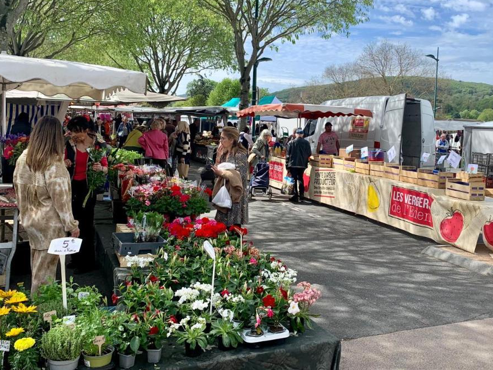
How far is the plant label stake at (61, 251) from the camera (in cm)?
264.1
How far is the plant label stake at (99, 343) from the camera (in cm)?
229.1
